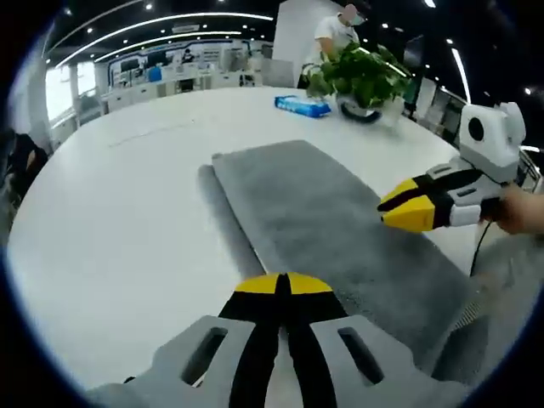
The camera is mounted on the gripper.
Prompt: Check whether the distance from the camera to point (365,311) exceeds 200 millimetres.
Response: No

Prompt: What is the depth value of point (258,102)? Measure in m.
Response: 0.592 metres

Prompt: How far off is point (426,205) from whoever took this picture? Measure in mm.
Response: 114 millimetres

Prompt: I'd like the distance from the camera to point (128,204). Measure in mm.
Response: 169 millimetres

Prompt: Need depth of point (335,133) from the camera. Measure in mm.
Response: 414 millimetres

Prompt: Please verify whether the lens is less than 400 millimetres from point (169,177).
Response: Yes

